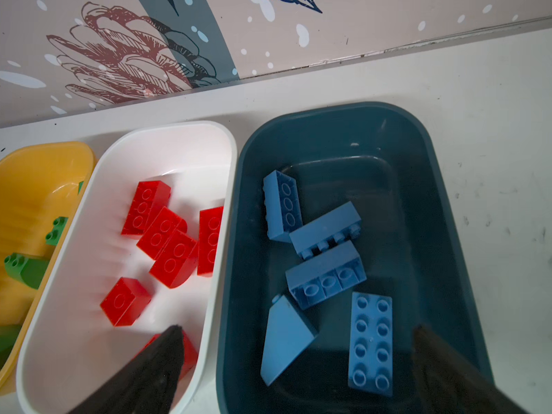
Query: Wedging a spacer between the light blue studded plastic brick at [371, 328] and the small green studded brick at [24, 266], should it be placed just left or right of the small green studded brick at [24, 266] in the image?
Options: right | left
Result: right
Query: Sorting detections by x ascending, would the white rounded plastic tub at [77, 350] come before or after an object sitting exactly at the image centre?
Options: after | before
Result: before
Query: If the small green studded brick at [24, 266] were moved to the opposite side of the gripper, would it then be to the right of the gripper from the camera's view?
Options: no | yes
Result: yes
